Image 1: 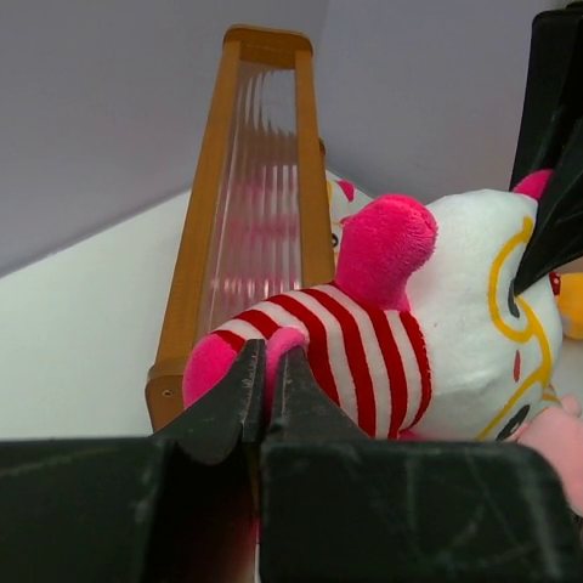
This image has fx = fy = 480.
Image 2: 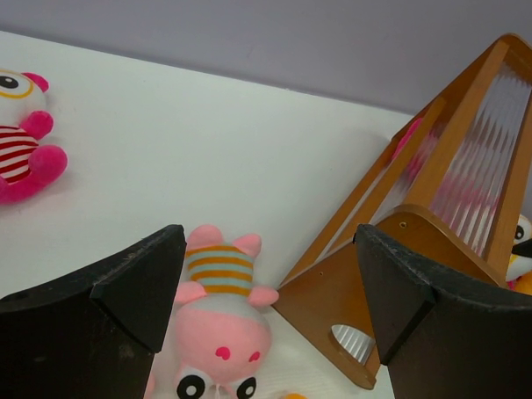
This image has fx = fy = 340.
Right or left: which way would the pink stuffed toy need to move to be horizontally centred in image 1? left
